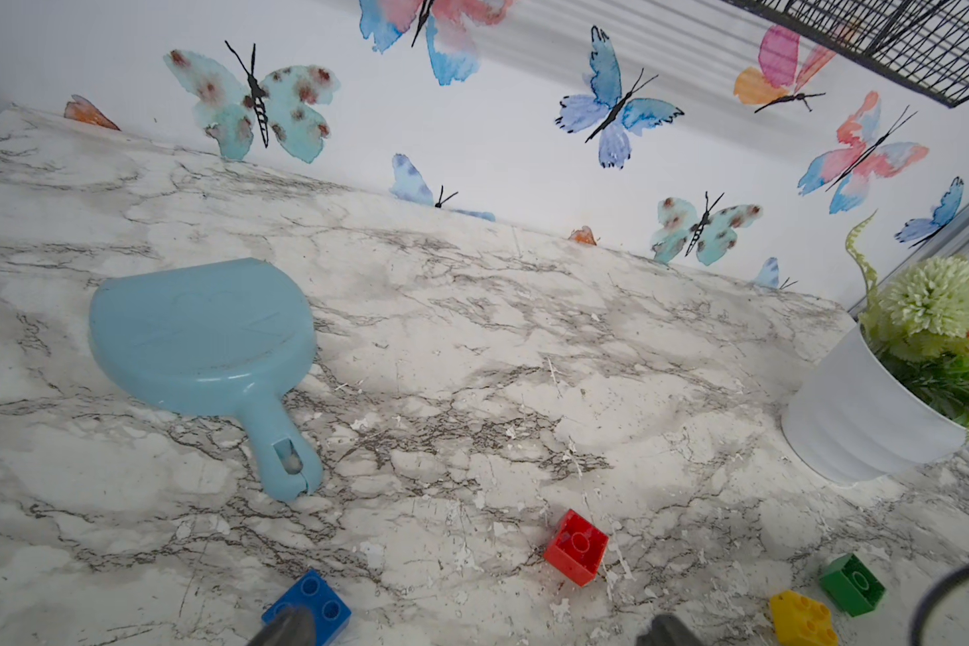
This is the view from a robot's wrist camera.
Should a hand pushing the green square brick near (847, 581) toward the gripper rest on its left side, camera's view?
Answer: no
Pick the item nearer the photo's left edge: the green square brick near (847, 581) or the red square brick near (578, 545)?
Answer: the red square brick
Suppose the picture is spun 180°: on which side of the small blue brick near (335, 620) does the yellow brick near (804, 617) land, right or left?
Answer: left
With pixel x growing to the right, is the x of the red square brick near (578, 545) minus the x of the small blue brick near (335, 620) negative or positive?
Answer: positive
